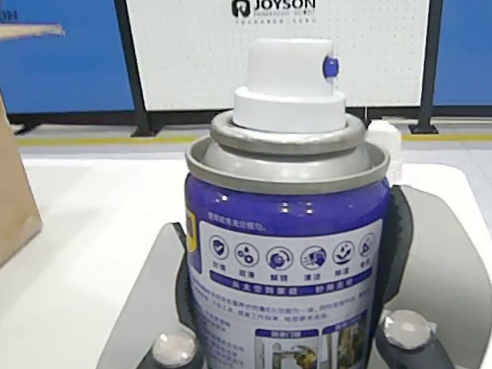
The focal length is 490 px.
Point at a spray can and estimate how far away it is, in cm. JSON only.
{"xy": [285, 184], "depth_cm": 9.6}
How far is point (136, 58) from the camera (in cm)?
245.5
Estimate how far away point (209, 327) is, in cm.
11.2
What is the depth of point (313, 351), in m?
0.111
